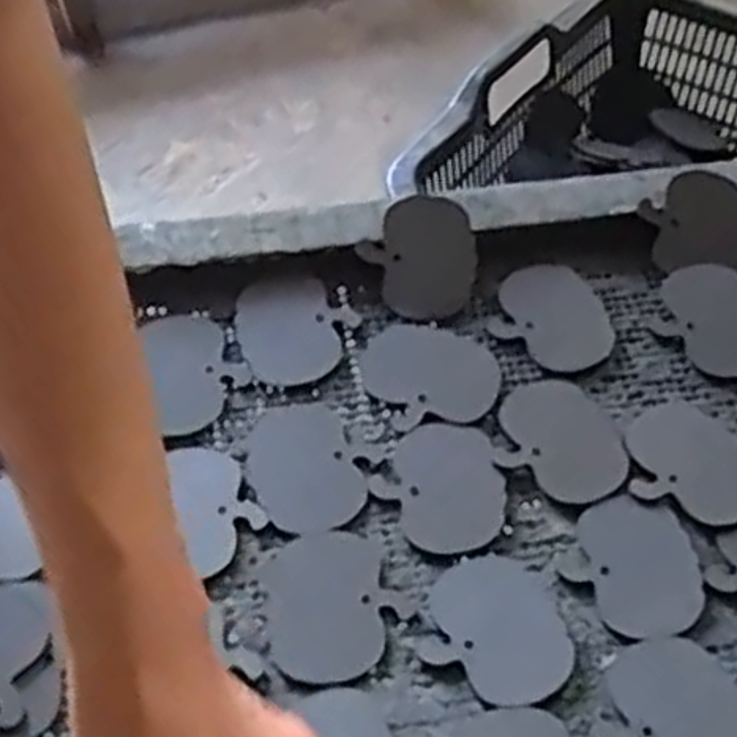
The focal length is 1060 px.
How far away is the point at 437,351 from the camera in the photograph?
0.615 m

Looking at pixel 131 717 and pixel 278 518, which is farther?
pixel 278 518

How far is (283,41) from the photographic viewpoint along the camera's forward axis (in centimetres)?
122.2

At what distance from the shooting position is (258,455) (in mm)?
579

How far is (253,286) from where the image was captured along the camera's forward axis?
2.081 ft

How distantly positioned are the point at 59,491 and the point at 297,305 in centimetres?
34.0

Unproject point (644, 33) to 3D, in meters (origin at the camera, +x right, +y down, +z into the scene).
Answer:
(0.262, -0.315, 0.991)

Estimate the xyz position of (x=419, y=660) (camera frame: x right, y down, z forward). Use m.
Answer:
(0.025, 0.138, 0.500)

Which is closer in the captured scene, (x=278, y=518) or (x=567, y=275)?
(x=278, y=518)

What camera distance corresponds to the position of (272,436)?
0.589 m

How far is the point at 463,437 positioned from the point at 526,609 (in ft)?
0.343

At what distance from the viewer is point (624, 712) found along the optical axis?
47.5 centimetres

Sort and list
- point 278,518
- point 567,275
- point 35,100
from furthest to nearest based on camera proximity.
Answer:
point 567,275, point 278,518, point 35,100

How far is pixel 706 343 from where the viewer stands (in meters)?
0.609

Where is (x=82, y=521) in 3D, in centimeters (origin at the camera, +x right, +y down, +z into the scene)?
(-8.0, 4.3, 30.2)

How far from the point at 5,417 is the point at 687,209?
47.1 centimetres

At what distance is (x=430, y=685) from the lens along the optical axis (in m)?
0.491

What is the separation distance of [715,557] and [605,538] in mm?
56

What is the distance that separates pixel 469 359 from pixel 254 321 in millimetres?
127

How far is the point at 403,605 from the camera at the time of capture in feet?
1.703

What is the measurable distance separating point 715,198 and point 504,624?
308 mm

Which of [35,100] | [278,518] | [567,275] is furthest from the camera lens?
[567,275]
